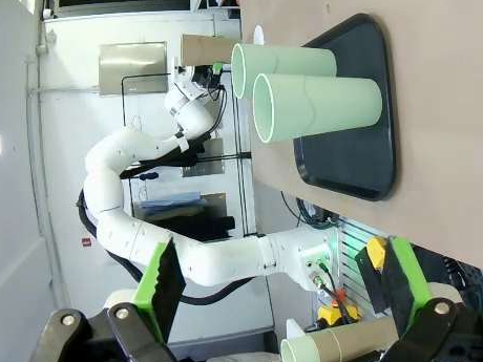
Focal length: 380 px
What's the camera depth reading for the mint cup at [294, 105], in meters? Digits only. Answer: 0.445
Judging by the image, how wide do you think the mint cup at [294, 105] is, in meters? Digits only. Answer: 0.071
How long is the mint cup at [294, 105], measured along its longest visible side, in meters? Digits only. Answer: 0.172
